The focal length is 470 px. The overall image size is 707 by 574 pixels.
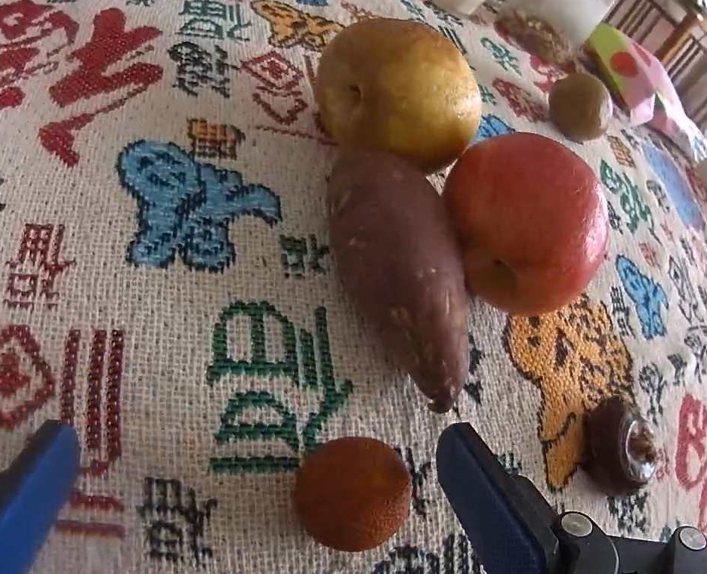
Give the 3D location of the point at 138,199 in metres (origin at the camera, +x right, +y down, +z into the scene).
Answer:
(-0.073, -0.031, 0.147)

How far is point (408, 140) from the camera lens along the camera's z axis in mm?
164

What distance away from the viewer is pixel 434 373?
0.458 ft

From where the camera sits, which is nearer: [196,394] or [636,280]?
[196,394]

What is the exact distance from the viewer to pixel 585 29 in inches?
13.69

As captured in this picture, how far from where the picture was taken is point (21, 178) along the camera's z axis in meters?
0.132

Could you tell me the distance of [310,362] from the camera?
0.145 metres

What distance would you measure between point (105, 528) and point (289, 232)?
0.377ft

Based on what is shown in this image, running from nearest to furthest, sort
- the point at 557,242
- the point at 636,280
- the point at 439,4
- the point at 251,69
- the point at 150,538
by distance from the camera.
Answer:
the point at 150,538 < the point at 557,242 < the point at 251,69 < the point at 636,280 < the point at 439,4

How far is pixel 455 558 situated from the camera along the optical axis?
0.132 meters

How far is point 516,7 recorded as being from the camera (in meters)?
0.354

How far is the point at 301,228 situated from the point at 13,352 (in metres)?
0.107

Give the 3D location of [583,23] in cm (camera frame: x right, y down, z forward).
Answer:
(22.4, -23.6, 34.2)

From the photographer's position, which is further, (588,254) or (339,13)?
(339,13)

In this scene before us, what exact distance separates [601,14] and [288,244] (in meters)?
0.387

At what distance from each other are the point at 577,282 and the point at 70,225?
0.177 metres

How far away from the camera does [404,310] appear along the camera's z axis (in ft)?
0.456

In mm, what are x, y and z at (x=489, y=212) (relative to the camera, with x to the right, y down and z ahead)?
(46, -24, 149)

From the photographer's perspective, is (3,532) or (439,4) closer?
(3,532)

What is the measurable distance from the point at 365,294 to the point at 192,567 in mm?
95

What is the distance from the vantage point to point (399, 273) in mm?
138

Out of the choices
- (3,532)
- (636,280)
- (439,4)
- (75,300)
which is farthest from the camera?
(439,4)
